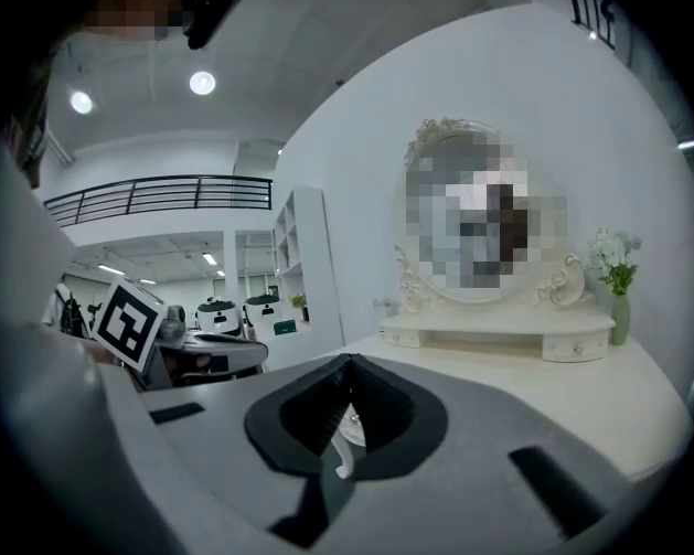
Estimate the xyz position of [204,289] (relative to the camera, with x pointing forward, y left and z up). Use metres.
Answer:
(4.342, 4.527, -0.417)

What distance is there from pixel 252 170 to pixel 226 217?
176.0 cm

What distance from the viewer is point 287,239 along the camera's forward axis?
1480mm

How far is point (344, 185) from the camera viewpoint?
1067mm

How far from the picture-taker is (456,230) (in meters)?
0.534

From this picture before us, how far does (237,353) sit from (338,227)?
3.702ft

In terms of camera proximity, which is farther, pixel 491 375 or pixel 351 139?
pixel 351 139

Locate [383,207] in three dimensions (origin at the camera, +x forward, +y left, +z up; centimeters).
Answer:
(80.3, -18.8, 36.0)

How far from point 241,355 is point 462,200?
73.7cm

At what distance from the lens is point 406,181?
0.629m

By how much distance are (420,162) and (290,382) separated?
31.79 inches

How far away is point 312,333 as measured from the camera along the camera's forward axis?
46.03 inches

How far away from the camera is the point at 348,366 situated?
0.322 ft

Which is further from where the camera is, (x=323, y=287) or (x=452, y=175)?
(x=323, y=287)

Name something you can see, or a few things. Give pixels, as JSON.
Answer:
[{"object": "small knob", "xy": [354, 419]}]

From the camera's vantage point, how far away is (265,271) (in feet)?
15.891

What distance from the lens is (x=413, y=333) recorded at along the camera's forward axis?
0.567 metres

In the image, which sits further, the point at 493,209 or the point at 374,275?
the point at 374,275
